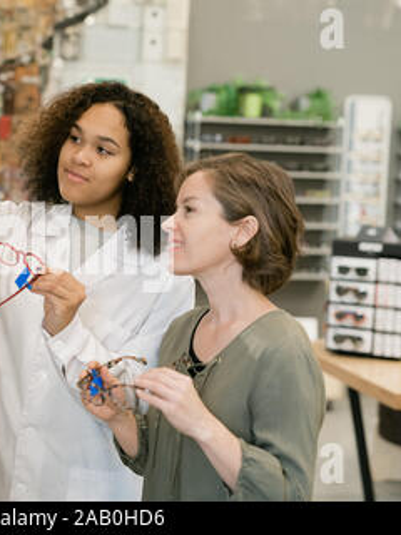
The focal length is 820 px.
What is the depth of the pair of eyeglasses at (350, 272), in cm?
354.1
